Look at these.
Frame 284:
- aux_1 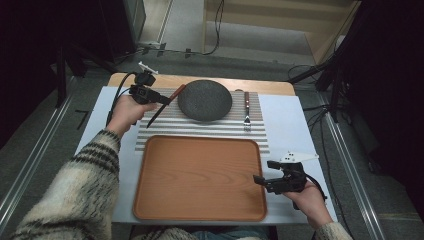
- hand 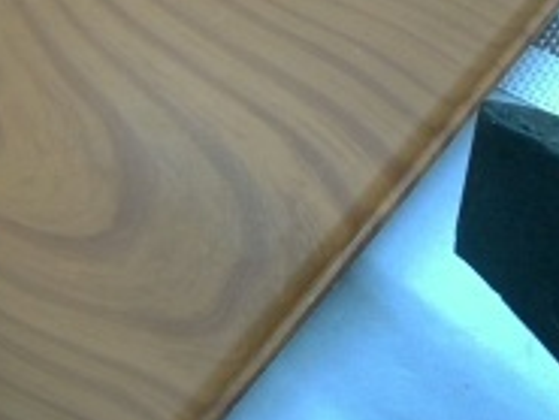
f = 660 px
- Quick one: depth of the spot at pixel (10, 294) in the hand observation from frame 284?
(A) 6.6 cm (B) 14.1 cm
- B
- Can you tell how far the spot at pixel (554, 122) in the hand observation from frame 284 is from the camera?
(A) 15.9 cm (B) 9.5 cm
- B
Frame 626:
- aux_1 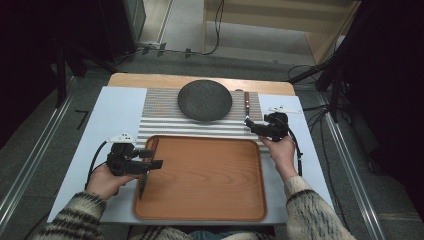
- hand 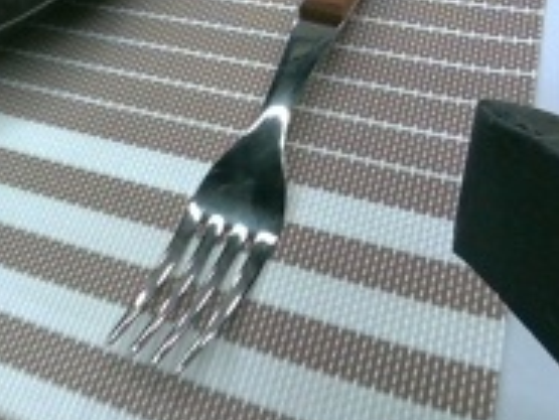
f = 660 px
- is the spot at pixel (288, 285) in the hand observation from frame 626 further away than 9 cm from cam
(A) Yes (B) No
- A
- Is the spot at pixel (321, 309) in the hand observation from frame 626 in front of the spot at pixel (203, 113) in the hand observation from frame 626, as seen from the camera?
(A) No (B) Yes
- B
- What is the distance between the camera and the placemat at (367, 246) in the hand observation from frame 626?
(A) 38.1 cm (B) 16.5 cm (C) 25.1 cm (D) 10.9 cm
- B
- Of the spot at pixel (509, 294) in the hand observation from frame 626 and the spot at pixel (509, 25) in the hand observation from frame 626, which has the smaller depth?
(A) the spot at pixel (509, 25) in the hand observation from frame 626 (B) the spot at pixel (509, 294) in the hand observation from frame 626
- B
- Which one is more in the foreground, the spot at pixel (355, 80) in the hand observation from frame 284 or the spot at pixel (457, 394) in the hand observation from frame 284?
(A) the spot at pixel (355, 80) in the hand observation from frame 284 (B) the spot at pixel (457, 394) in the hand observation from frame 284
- B
